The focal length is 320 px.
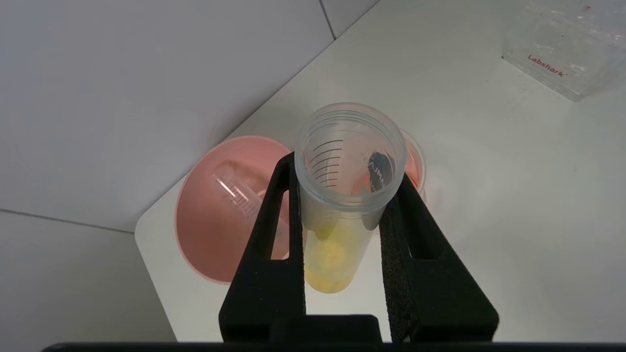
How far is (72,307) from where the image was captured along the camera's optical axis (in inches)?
19.49

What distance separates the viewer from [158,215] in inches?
17.20

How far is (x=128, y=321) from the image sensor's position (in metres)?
0.646

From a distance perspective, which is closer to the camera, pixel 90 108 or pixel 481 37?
pixel 90 108

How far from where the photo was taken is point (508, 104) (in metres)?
0.328

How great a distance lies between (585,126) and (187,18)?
391mm

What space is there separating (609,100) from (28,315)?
29.55 inches

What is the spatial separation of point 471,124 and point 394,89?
0.096 m

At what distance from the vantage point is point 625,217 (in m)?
0.268

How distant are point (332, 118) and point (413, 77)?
0.988 feet

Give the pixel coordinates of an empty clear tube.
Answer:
(235,196)

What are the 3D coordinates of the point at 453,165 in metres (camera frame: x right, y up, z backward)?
(0.150, 0.009, -0.329)

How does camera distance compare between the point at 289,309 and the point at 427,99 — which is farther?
the point at 427,99

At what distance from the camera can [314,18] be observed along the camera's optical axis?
0.382 meters

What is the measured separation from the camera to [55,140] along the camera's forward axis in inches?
11.88

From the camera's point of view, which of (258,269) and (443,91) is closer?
(258,269)

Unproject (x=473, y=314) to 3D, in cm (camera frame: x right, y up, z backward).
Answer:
(3.4, -2.9, -6.4)

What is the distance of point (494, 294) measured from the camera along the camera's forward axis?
284 millimetres
